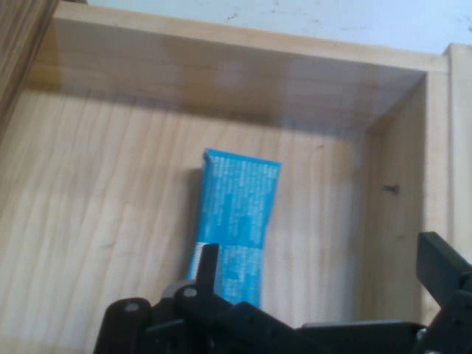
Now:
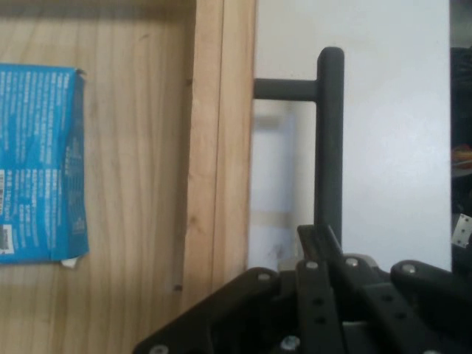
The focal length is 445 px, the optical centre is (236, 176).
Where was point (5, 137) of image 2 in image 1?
[219, 214]
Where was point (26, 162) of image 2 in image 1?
[238, 239]
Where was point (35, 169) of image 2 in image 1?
[245, 247]
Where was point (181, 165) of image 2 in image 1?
[350, 264]
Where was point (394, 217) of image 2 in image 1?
out of view
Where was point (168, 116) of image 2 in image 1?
[339, 218]
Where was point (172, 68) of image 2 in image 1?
[344, 176]
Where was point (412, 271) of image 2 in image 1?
out of view
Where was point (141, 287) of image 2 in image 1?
out of view
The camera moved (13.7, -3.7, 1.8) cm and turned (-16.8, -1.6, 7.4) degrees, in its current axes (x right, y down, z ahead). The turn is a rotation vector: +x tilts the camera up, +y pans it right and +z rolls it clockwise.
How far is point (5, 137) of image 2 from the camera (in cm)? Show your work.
Same point in image 1: (219, 214)
Lens distortion: small
Without the rotation = (219, 214) rotated by (16.8, 1.6, -7.4) degrees = (228, 84)
Disparity in x = 228 − 5 = 223 px
Pixels from centre = 228 − 236 = -8 px
Depth = (focal length × move right − pixels from centre × move ahead) ÷ disparity = (445 × 13.7 − (-8) × 1.8) ÷ 223 = (6096.5 − (-14.4)) ÷ 223 = 6110.9 ÷ 223 = 27.4 cm
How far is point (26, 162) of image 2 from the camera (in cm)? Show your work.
Same point in image 1: (238, 239)
Lens distortion: small
Without the rotation = (238, 239) rotated by (16.8, 1.6, -7.4) degrees = (250, 106)
Disparity in x = 250 − 26 = 224 px
Pixels from centre = 250 − 236 = 14 px
Depth = (focal length × move right − pixels from centre × move ahead) ÷ disparity = (445 × 13.7 − 14 × 1.8) ÷ 224 = (6096.5 − 25.2) ÷ 224 = 6071.3 ÷ 224 = 27.1 cm
